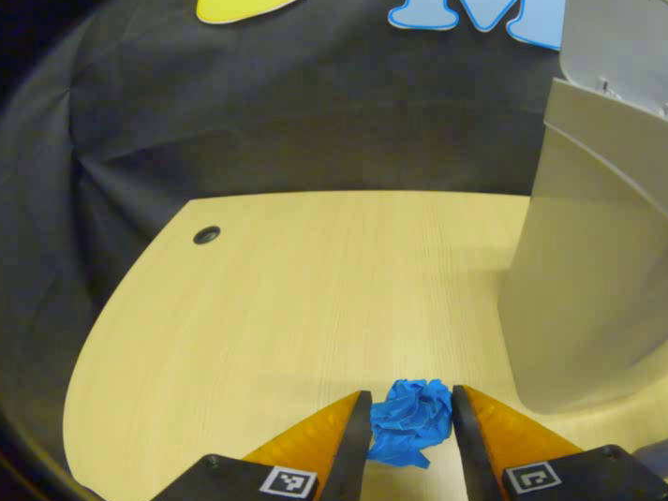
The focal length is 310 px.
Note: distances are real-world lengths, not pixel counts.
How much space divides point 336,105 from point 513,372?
56.0 centimetres

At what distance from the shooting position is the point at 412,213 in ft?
1.694

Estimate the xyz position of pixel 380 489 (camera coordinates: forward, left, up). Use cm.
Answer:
(17.8, -2.2, -23.3)

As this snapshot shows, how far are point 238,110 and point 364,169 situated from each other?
30.7cm

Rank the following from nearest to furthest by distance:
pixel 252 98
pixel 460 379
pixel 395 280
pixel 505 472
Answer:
pixel 505 472
pixel 460 379
pixel 395 280
pixel 252 98

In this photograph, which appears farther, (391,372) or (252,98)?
(252,98)

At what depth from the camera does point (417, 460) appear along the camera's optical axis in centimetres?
9.9

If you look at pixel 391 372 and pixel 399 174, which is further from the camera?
pixel 399 174

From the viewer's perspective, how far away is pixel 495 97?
433 millimetres

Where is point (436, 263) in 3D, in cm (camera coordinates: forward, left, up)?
(40.7, -14.5, -2.1)

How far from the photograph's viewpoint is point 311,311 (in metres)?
0.369

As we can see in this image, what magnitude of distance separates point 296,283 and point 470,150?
434mm

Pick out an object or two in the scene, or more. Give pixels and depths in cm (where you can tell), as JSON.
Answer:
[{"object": "pale grey bin", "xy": [623, 295]}, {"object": "wooden table", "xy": [295, 314], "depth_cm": 36.7}, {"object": "blue crumpled paper", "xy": [410, 419], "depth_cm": 10.9}]

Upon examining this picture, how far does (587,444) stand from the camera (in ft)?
0.486

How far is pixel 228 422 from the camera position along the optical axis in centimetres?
25.5

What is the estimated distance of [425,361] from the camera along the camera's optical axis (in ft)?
0.932

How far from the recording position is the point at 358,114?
1.690 ft

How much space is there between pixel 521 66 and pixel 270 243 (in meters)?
0.583
